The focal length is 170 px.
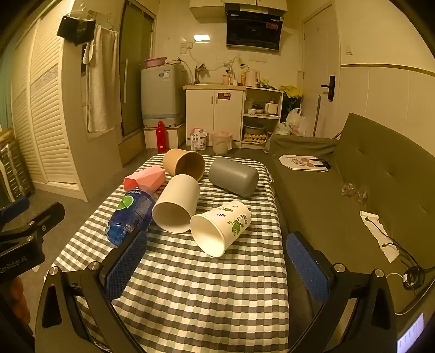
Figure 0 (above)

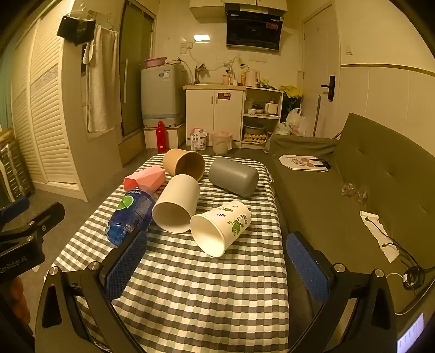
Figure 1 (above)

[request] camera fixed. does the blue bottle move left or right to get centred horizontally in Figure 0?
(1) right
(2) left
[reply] 1
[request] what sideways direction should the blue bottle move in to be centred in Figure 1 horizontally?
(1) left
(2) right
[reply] 2
